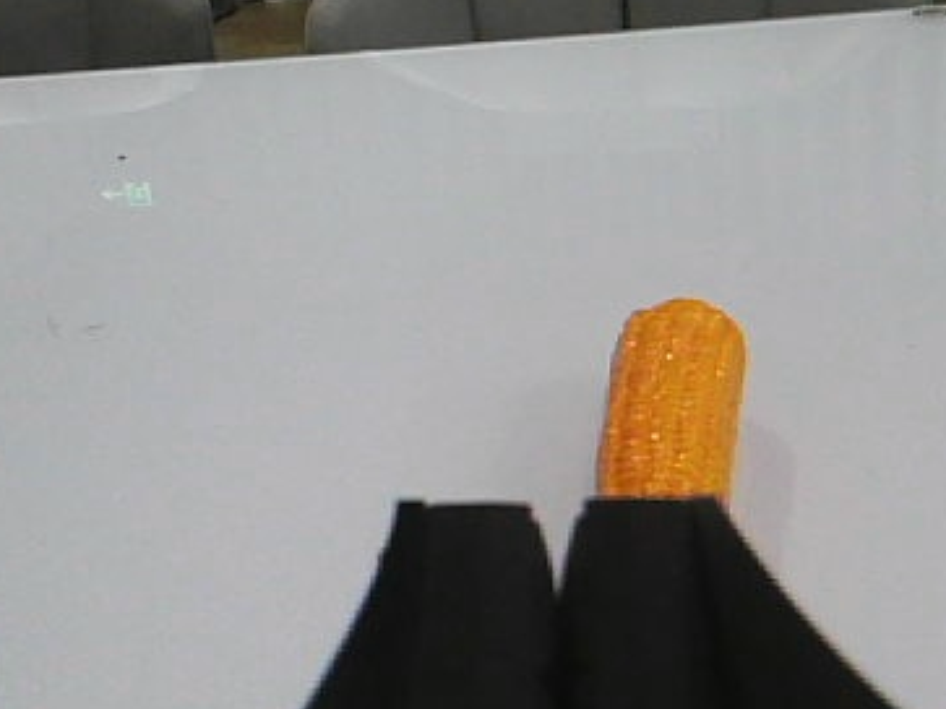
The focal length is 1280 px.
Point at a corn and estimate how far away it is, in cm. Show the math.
Pixel: (671, 400)
Edges: (608, 392), (742, 409)
Apparent size = √((742 − 608)² + (409 − 392)²) = 135 px
Actual size ≈ 4.3 cm
Distance = focal length × actual size ÷ apparent size = 1280 × 4.3 ÷ 135 = 40.8 cm
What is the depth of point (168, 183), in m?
0.706
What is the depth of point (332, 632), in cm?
37.9
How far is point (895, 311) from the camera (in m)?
0.512
